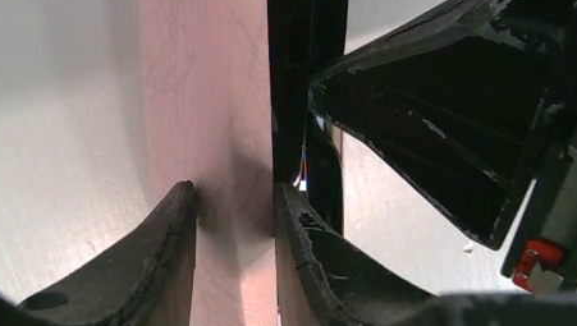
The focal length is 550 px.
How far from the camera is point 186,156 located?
14.7 cm

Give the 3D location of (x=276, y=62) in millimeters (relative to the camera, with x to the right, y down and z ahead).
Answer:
(-4, -33, 177)

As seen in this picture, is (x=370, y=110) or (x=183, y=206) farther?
(x=370, y=110)

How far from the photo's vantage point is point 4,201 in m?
0.200

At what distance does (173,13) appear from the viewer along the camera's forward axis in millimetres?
139

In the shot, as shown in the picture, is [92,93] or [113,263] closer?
[113,263]

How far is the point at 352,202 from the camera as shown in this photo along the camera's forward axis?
245mm

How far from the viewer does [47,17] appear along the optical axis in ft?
0.608

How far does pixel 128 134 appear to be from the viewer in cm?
20.7

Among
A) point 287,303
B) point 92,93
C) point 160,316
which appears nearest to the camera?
point 160,316

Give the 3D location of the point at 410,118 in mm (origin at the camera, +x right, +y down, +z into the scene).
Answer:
(34, -13, 160)

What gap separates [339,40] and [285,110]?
3.2cm

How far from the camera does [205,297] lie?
15.7cm

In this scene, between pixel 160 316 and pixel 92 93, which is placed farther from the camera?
pixel 92 93

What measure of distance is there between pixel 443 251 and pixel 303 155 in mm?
111

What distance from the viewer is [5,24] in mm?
182

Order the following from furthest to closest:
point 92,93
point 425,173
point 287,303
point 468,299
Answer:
point 92,93
point 425,173
point 287,303
point 468,299

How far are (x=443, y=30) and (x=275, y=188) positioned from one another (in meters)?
0.056

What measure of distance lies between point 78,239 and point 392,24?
152mm

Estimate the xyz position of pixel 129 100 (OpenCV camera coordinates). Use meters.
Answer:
(-0.060, -0.024, 0.203)

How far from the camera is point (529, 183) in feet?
0.442

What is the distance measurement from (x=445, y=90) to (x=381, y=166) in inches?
3.97
